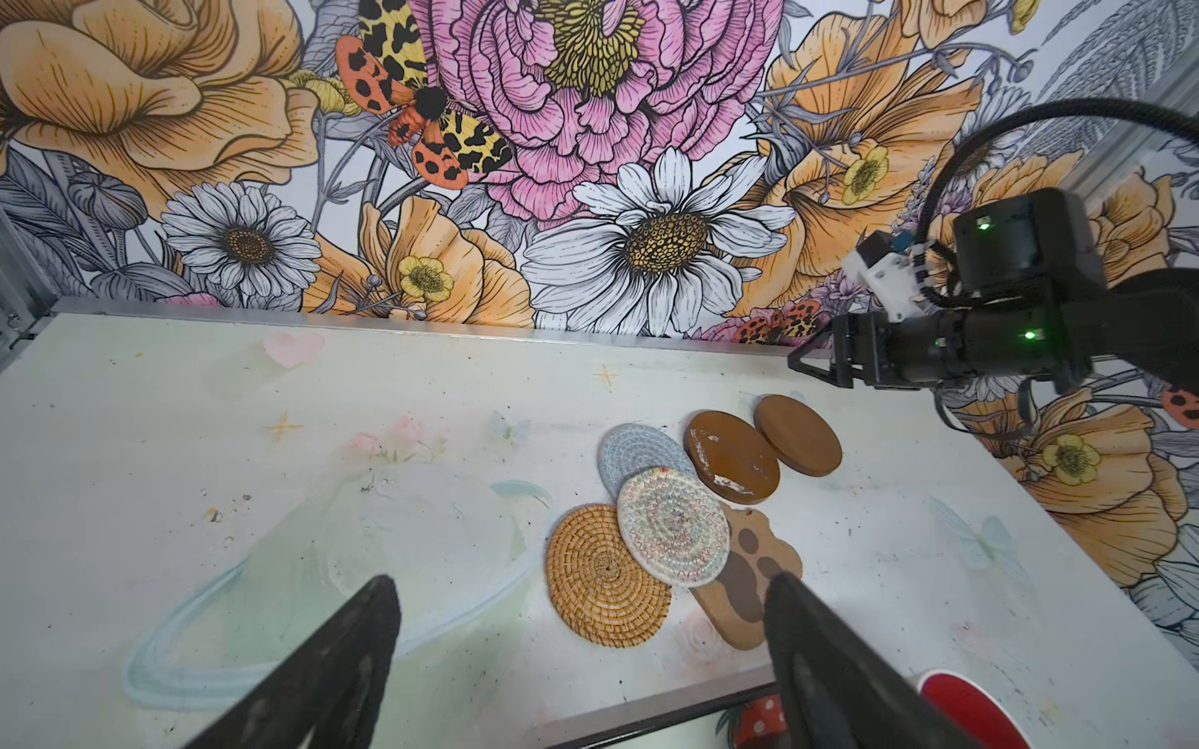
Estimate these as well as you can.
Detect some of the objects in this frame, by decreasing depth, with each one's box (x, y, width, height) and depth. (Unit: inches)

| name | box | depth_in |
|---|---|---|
| brown round wooden coaster | [754, 395, 88, 82] | 20.3 |
| brown round wooden coaster | [684, 411, 96, 93] | 18.3 |
| speckled white round coaster | [598, 423, 98, 75] | 17.4 |
| speckled white round coaster | [617, 468, 113, 120] | 15.1 |
| brown bear-shaped coaster | [691, 506, 111, 144] | 14.1 |
| woven straw coaster | [546, 504, 125, 143] | 13.3 |
| red cup | [916, 670, 115, 79] | 10.8 |

